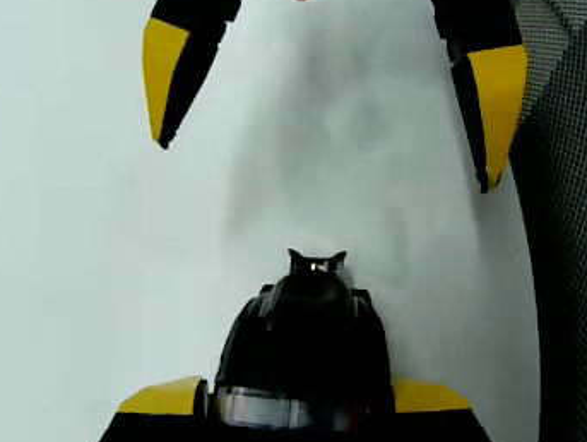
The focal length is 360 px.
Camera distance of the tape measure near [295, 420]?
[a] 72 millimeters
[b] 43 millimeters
a
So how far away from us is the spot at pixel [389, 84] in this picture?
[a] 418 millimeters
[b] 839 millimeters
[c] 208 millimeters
c
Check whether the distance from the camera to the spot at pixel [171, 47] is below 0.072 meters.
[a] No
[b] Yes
a
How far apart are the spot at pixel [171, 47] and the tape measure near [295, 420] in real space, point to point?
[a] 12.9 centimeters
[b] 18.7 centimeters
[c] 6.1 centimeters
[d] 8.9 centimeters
a
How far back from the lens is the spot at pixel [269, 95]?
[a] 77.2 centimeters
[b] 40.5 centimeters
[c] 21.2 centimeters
c
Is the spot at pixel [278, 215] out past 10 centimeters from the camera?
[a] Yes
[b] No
a
